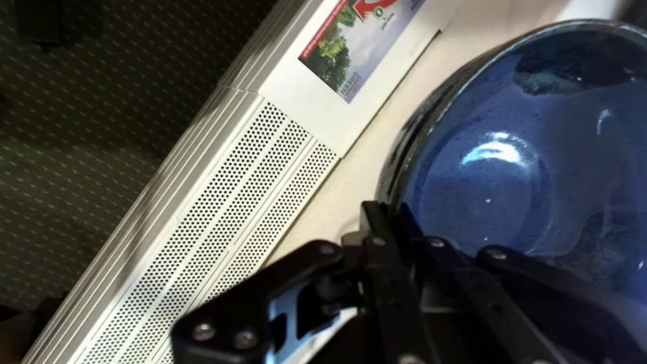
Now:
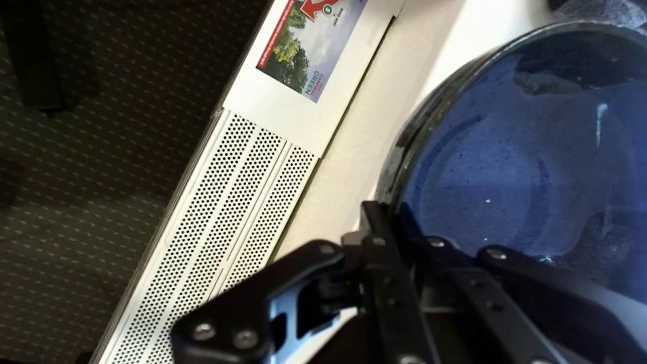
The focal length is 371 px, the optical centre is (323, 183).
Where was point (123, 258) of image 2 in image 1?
[102, 209]
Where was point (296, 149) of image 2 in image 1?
[320, 146]
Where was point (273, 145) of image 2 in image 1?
[299, 138]
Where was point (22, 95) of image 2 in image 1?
[18, 22]
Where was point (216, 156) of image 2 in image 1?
[242, 141]
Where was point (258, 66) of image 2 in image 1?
[300, 58]
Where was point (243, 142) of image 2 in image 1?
[271, 131]
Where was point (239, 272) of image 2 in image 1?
[244, 258]
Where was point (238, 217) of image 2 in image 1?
[250, 208]
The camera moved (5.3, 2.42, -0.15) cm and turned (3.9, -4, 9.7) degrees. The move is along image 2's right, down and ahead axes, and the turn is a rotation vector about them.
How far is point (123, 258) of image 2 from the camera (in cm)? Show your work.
Match in image 1: (102, 209)
Lens distortion: small
With the camera's turn undone = (102, 209) rotated by (-3.9, 4, -9.7) degrees = (143, 267)
Shift in x = 143 - 123 = 20 px
Pixels from centre = 143 - 323 = -180 px
Depth = (focal length * move right - pixels from centre * move ahead) / shift = (371 * 5.3 - (-180) * (-0.15)) / 20 = (1966.3 - 27) / 20 = 1939.3 / 20 = 97.0 cm
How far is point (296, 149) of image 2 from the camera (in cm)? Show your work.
Match in image 1: (320, 146)
Lens distortion: small
With the camera's turn undone = (320, 146) rotated by (-3.9, 4, -9.7) degrees = (342, 170)
Shift in x = 342 - 296 = 46 px
Pixels from centre = 342 - 323 = 19 px
Depth = (focal length * move right - pixels from centre * move ahead) / shift = (371 * 5.3 - 19 * (-0.15)) / 46 = (1966.3 - (-2.85)) / 46 = 1969.15 / 46 = 42.8 cm
